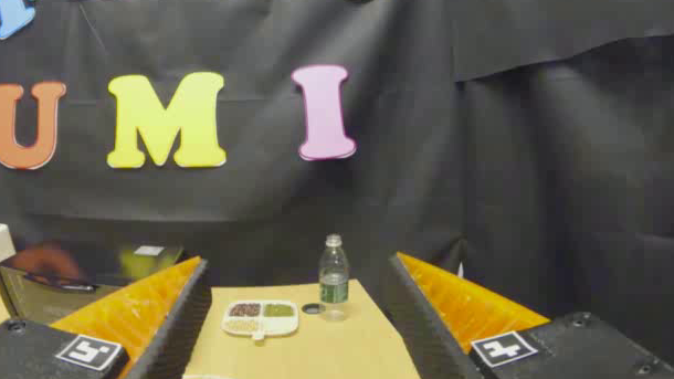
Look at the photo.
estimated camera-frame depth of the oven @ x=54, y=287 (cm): 42.7
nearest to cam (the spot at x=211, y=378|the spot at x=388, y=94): spot at x=211, y=378
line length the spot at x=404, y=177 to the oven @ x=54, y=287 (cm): 96.4
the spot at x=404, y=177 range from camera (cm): 108.3
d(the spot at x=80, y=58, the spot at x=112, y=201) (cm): 51.1
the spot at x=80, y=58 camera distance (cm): 78.5
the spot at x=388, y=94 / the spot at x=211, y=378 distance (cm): 96.6
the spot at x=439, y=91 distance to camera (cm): 106.2
